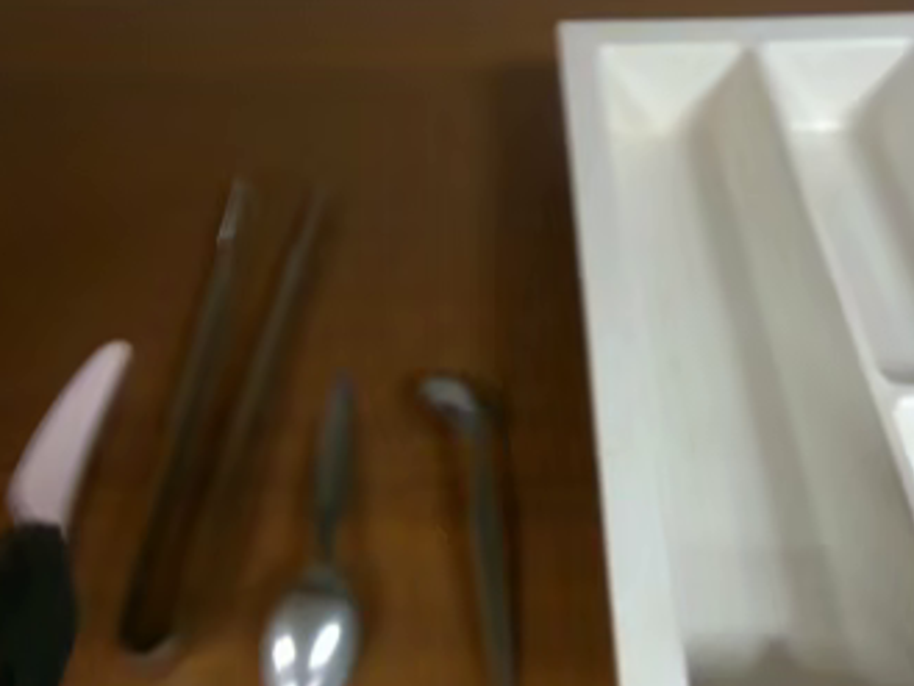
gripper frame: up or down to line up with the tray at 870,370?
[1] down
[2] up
1
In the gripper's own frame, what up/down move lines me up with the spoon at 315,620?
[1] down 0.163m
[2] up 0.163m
1
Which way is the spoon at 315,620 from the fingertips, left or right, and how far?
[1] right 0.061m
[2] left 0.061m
2
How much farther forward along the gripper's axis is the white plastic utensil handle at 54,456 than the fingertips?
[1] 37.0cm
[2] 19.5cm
2
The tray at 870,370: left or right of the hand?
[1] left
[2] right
2
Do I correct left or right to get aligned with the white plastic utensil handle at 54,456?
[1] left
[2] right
1
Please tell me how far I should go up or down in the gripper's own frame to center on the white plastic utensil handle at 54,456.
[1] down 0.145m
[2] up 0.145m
1
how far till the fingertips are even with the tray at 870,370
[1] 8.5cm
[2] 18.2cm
2
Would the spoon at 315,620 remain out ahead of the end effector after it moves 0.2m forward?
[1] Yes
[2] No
2
